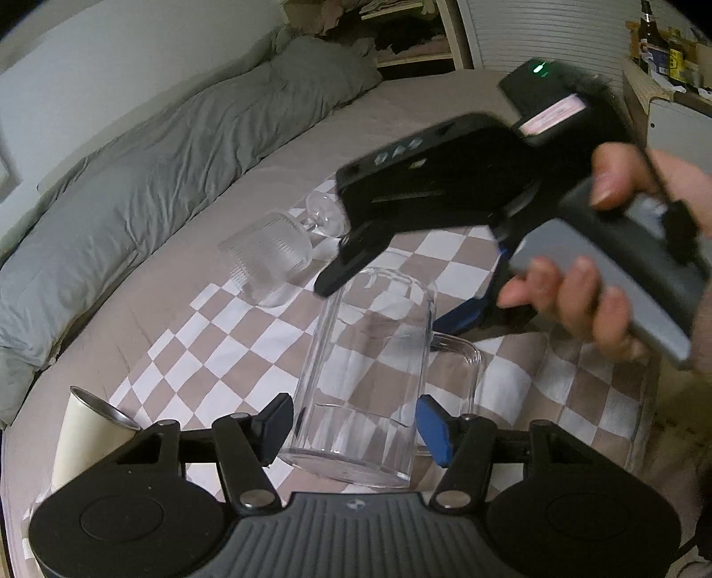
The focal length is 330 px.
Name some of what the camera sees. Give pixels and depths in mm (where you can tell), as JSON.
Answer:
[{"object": "clear glass mug", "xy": [370, 378]}, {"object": "checked cloth", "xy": [213, 351], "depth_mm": 312}, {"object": "ribbed glass", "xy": [272, 258]}]

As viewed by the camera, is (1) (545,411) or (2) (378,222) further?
(1) (545,411)

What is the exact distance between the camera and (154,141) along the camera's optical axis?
836 millimetres

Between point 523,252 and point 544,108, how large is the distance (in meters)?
0.072

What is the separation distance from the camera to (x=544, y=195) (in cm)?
13.1

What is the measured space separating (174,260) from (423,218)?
0.714m

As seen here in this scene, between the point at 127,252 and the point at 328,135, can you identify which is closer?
the point at 127,252

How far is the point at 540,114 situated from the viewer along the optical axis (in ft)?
0.360

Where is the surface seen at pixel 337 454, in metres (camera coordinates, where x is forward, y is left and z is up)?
(0.131, 0.008, -0.055)

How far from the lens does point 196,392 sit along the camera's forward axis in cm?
28.3

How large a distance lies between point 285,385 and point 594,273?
0.227 m

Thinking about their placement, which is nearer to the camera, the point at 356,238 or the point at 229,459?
the point at 229,459

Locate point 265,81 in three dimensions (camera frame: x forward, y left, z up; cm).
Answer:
(104.4, 36.3, 97.7)

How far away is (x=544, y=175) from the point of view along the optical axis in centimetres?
12.5

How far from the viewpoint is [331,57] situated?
42.32 inches

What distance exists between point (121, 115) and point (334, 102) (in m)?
0.843

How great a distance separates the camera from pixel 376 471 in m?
0.135

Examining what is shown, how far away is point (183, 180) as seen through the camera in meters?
0.819
